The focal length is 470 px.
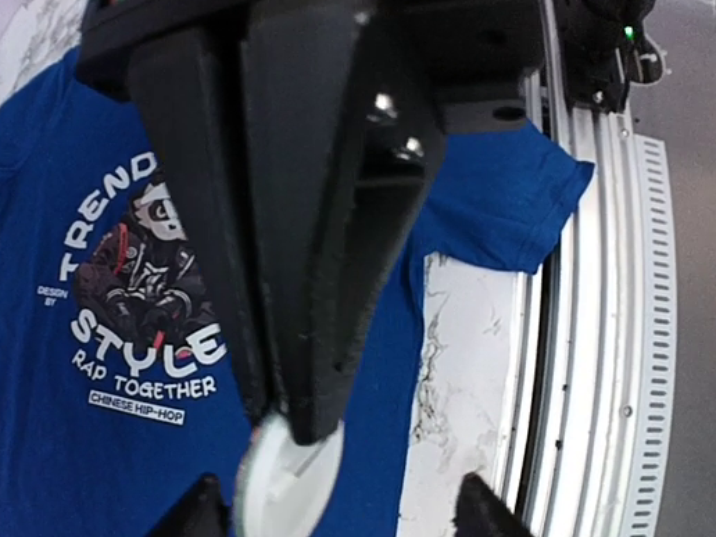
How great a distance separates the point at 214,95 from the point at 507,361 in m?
0.339

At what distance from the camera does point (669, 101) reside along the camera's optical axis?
438mm

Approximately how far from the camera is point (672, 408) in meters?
0.356

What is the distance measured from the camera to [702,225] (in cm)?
39.9

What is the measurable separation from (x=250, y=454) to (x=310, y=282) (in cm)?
3.5

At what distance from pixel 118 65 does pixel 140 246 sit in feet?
1.145

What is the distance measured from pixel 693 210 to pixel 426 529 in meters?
0.398

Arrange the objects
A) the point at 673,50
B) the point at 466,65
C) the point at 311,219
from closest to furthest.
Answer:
the point at 311,219, the point at 466,65, the point at 673,50

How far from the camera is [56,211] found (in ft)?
1.352

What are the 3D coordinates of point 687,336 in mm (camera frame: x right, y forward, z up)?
(312, 372, -66)

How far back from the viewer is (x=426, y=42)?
0.284 feet

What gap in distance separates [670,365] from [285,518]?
0.414m

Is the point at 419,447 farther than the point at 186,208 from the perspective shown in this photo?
Yes

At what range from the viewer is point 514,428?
0.353 m

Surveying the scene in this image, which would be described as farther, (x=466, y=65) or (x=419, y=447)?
(x=419, y=447)

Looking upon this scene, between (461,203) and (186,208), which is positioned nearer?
(186,208)

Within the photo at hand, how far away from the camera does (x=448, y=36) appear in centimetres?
8.5

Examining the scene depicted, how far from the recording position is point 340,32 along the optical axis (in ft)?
0.204

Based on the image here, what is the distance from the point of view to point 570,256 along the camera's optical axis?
1.305 ft

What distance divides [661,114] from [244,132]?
52.5 cm

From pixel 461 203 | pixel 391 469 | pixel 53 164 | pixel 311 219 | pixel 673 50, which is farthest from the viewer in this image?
pixel 673 50

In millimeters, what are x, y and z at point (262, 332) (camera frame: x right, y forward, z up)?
(-17, 83, -11)

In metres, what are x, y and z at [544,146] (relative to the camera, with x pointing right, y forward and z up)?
(0.178, 0.416, 0.114)
